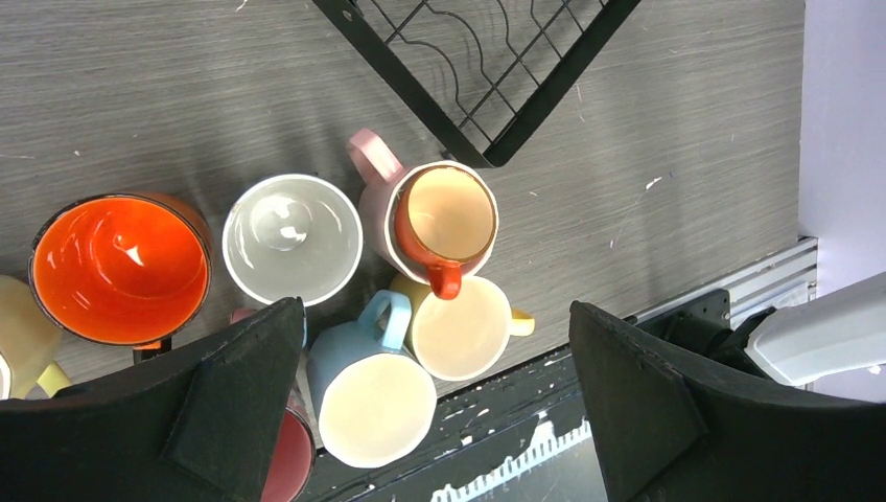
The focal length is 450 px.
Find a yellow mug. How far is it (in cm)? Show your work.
Location: (460, 328)
Opposite edges: (409, 350), (490, 282)
Apparent size = √((490 - 409)² + (350 - 282)²) = 106 px
Real size ≈ 7.6 cm
Distance from the camera = focal length × real size / apparent size = 450 × 7.6 / 106 = 32.3 cm
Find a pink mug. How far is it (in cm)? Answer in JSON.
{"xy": [374, 199], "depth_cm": 30.7}
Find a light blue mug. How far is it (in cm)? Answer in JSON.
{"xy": [371, 403], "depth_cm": 30.3}
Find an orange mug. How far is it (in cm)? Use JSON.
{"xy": [120, 268], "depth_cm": 31.8}
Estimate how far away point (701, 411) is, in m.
0.074
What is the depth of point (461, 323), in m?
0.334
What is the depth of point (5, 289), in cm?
26.2
